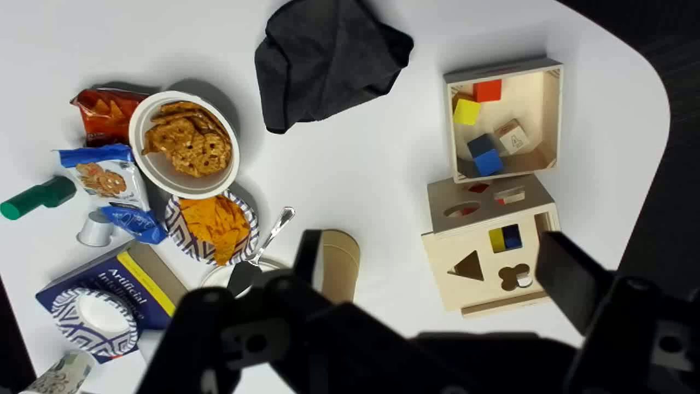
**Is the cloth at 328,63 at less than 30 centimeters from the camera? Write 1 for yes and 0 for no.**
0

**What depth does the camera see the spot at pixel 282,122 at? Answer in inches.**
About 21.7 inches.

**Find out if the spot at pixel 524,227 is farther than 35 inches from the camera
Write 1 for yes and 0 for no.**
0

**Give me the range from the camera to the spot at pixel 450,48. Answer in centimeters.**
About 51.9 centimeters.

